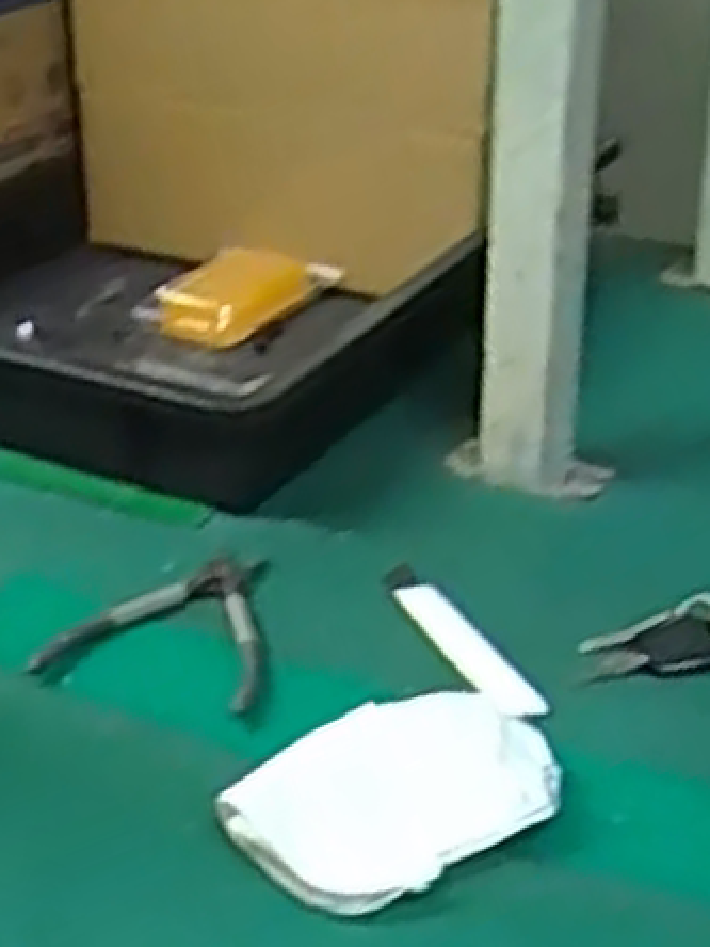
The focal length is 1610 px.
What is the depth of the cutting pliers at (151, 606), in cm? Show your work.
Opposite edges: (29, 658), (259, 700)
True span across the view ≈ 11.4 cm
Apparent span = √((259 − 29)² + (700 − 658)²) = 234 px
Depth = focal length × true span ÷ apparent span = 1610 × 11.4 ÷ 234 = 78.4 cm
